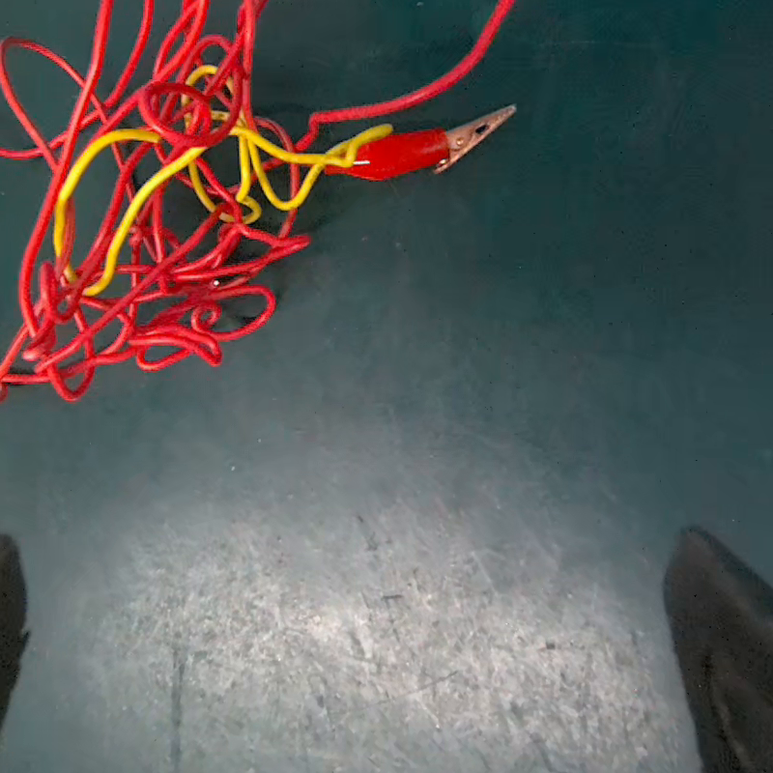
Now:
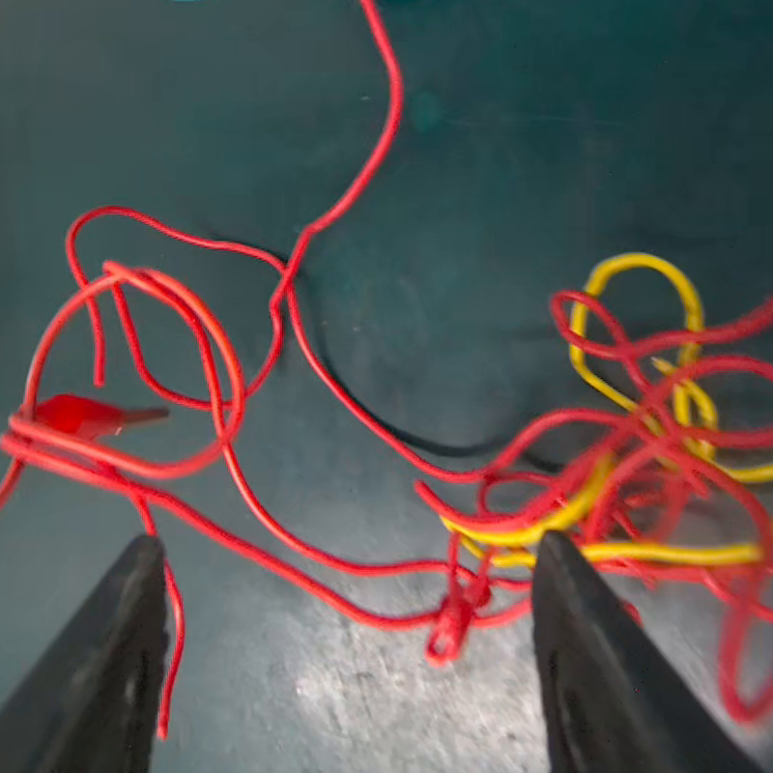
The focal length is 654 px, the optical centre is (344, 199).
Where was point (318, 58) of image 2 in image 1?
out of view
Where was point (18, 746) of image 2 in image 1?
on the gripper
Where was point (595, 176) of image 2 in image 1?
[664, 105]
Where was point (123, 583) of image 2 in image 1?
on the gripper
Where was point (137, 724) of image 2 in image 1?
on the gripper
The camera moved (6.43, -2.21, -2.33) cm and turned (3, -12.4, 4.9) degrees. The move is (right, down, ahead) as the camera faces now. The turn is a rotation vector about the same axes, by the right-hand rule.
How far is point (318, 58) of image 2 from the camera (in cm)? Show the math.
In image 1: out of view, so can't triangulate
Estimated depth: about 26.5 cm
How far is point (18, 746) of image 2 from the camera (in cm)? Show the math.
In image 1: it moves with the camera, so can't triangulate
Estimated depth: about 6.3 cm
